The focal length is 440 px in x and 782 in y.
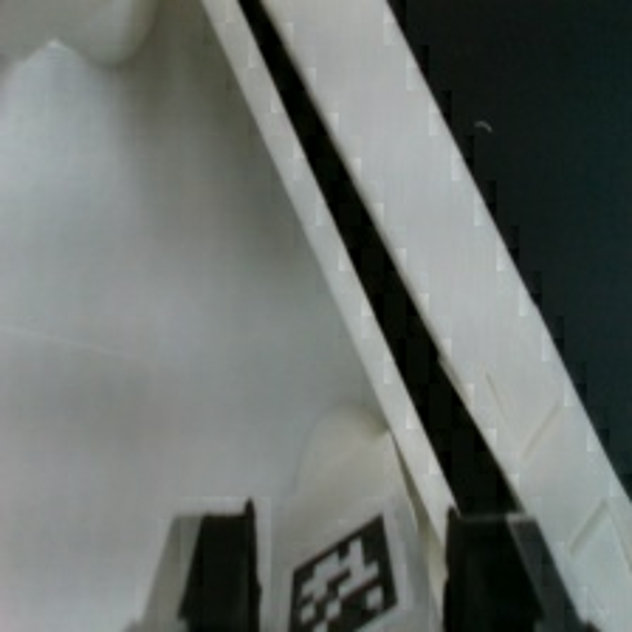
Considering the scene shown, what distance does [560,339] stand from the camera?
0.14 metres

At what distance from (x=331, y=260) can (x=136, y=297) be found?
68 mm

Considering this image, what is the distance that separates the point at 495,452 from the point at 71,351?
0.406ft

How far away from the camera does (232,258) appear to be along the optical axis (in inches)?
5.39

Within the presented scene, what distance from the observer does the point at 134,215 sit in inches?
5.33

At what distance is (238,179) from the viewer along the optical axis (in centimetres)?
13.5

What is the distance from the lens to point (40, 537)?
5.66 inches

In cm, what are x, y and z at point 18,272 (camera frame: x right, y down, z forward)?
(-9.2, -0.7, 13.6)

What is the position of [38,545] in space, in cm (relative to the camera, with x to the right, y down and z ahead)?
(-9.1, 4.3, 14.4)

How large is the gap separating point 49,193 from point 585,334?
0.17 meters

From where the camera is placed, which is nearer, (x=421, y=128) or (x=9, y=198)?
(x=421, y=128)

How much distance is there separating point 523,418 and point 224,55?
0.10 m

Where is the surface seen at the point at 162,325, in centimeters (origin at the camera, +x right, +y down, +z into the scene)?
(-4.9, 0.3, 13.9)

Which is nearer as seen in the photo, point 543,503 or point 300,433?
point 543,503

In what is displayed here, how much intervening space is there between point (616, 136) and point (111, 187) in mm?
152

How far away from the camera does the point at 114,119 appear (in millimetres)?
133

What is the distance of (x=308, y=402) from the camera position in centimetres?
14.1

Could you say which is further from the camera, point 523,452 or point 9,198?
point 9,198

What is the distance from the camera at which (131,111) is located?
132mm

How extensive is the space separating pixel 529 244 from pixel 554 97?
0.082 ft

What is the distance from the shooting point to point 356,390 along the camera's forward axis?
14.0 cm
